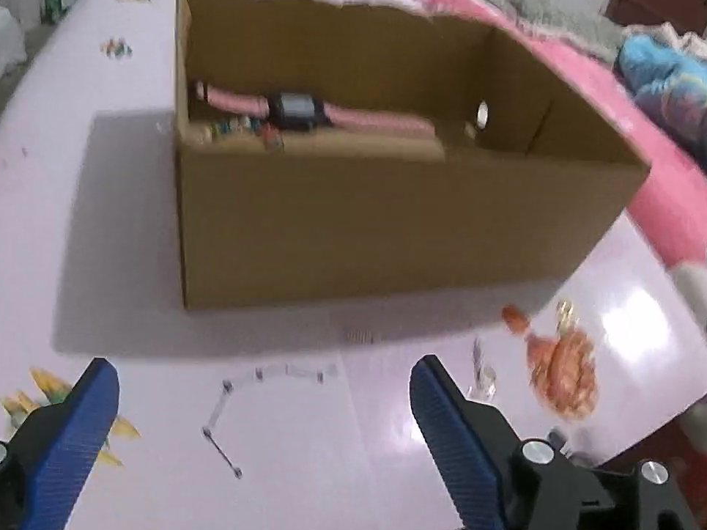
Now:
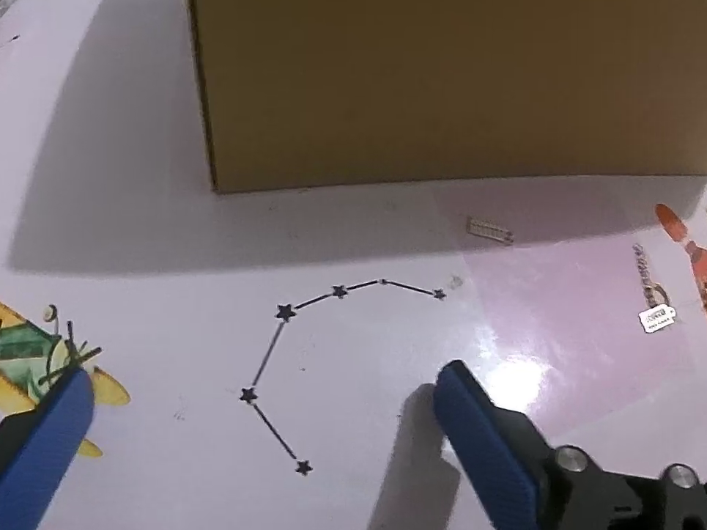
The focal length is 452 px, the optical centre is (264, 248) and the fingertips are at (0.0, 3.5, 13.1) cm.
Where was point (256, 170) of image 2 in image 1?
[211, 299]
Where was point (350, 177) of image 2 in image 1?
[270, 303]
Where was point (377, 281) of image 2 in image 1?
[282, 369]
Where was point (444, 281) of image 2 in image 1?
[325, 370]
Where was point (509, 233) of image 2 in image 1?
[372, 339]
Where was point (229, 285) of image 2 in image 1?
[192, 369]
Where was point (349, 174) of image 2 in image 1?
[269, 301]
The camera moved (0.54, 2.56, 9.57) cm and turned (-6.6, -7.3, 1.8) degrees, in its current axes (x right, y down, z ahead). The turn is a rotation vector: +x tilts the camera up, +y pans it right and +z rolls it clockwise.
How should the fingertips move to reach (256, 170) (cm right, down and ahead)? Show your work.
In image 1: (211, 299)
Lens distortion: small
Corrected for the turn = (211, 299) rotated by (6.6, 7.3, -1.8) degrees = (270, 247)
Parallax in y = 247 − 170 = 77 px
Pixels from centre = 247 − 248 = -1 px
Depth = (focal length × move down − pixels from centre × move ahead) / parallax = (452 × 2.56 − (-1) × 9.57) / 77 = (1157.12 − (-9.57)) / 77 = 1166.69 / 77 = 15.2 cm
Right of the camera = (x − centre x) × depth / focal length = (256 − 264) × 15.2 / 452 = -0.3 cm
Down from the camera = (y − centre y) × depth / focal length = (170 − 248) × 15.2 / 452 = -2.6 cm
From the fingertips = (right, down, depth) − fingertips = (-0.3, -2.6, 15.2) − (0.0, 3.5, 13.1) = (-0.3, -6.1, 2.1) cm
Between the fingers? no
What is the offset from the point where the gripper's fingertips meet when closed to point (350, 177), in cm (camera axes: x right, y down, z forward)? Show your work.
In image 1: (270, 303)
Lens distortion: small
Corrected for the turn = (270, 303) rotated by (6.6, 7.3, -1.8) degrees = (329, 250)
Parallax in y = 250 − 177 = 73 px
Pixels from centre = 250 − 248 = 2 px
Depth = (focal length × move down − pixels from centre × move ahead) / parallax = (452 × 2.56 − 2 × 9.57) / 73 = (1157.12 − 19.14) / 73 = 1137.98 / 73 = 15.6 cm
Right of the camera = (x − centre x) × depth / focal length = (350 − 264) × 15.6 / 452 = 3.0 cm
Down from the camera = (y − centre y) × depth / focal length = (177 − 248) × 15.6 / 452 = -2.5 cm
From the fingertips = (right, down, depth) − fingertips = (3.0, -2.5, 15.6) − (0.0, 3.5, 13.1) = (3.0, -6.0, 2.5) cm
Between the fingers? no
